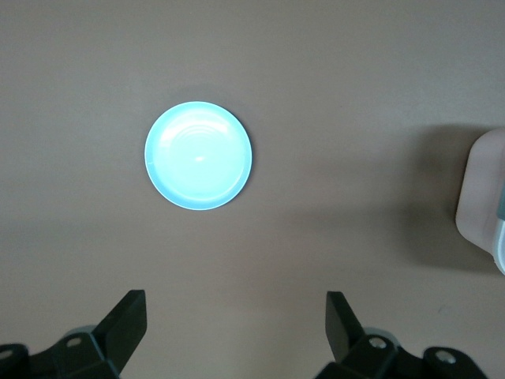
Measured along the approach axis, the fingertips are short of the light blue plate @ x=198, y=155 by 379 mm.
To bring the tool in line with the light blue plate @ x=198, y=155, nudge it left.
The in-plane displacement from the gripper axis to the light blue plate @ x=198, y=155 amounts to 89 mm left and 94 mm up.
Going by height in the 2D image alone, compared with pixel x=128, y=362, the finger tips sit higher.
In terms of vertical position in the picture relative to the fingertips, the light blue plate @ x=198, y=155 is further up.
